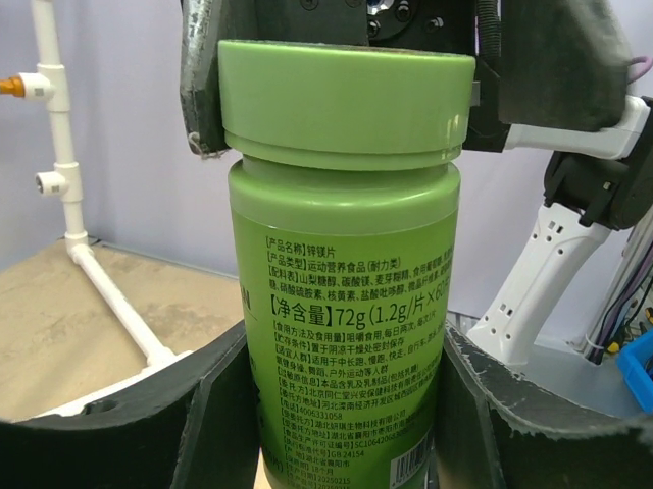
Which is closer: the surface at <308, 74>, the surface at <18, 317>? -> The surface at <308, 74>.
From where the camera is, is the surface at <124, 201> the more distant one compared to the surface at <410, 122>? -> Yep.
From where this photo was taken, how far away is the surface at <574, 181> in millimetres? -> Approx. 419 millimetres.
Can you tell how far the surface at <245, 286> is from the camera in millimetres? -> Approx. 93 millimetres.
Give me the depth of the surface at <266, 367>. (in millimetres) -> Approx. 95 millimetres.
What's the as-the-crow-flies distance from the surface at <410, 122> to the surface at <245, 286> in millimetres? -> Approx. 47 millimetres.
